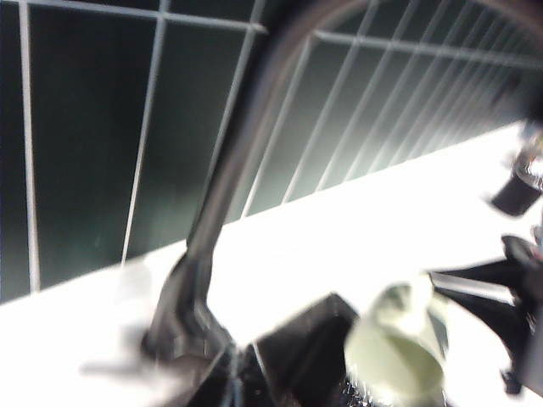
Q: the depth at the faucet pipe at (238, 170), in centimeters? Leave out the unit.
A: 25.3
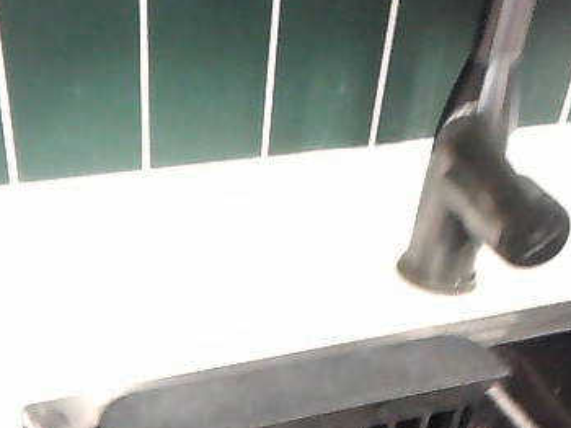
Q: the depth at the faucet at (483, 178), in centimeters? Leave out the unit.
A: 39.5
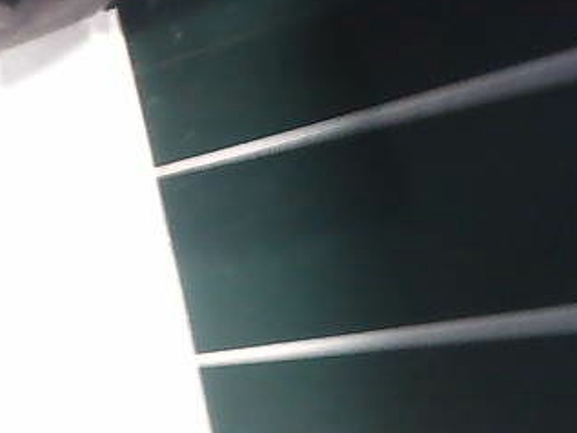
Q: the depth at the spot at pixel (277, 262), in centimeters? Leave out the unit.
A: 30.9
